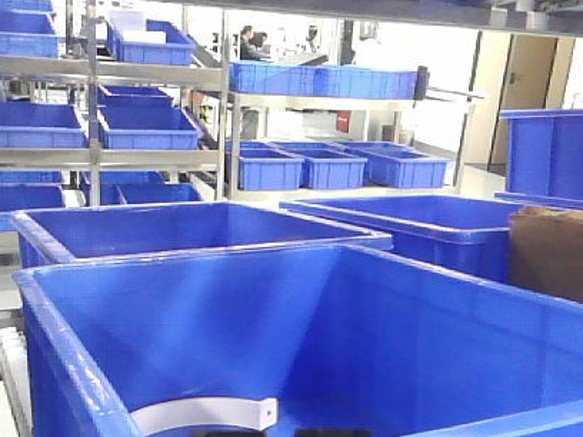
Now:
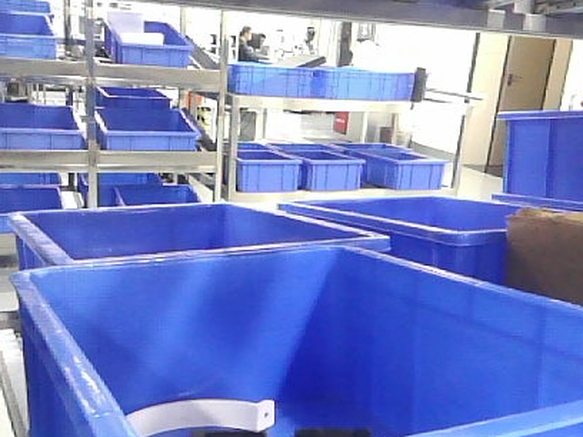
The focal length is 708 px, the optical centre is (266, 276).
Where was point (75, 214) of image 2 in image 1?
[77, 213]
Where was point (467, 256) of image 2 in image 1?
[470, 254]
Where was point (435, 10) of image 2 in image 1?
[436, 8]
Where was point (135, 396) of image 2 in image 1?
[139, 394]
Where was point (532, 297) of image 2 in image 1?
[535, 296]
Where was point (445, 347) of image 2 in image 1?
[448, 346]
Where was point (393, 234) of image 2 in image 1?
[396, 233]
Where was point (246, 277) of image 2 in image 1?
[249, 276]
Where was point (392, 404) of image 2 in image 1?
[395, 403]
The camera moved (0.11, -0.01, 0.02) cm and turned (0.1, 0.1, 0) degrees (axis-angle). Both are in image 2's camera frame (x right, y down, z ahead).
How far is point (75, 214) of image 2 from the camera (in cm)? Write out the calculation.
Same point in image 1: (77, 213)
Lens distortion: small
With the camera's turn undone = (77, 213) rotated by (-0.1, -0.1, 0) degrees = (76, 214)
Shift in x = 76 - 75 = 1 px, too small to triangulate
Depth by eye ≈ 104.0 cm
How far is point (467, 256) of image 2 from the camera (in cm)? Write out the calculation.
Same point in image 1: (470, 254)
Lens distortion: small
With the camera's turn undone = (470, 254) rotated by (-0.1, -0.1, 0) degrees = (469, 255)
Shift in x = 469 - 467 = 2 px, too small to triangulate
Depth by eye ≈ 81.7 cm
